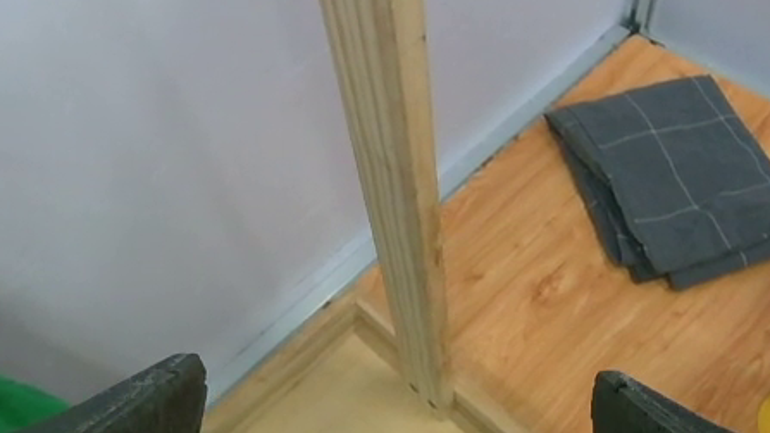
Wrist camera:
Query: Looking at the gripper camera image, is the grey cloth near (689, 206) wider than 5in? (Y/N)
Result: Y
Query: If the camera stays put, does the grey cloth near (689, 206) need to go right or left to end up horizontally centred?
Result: left
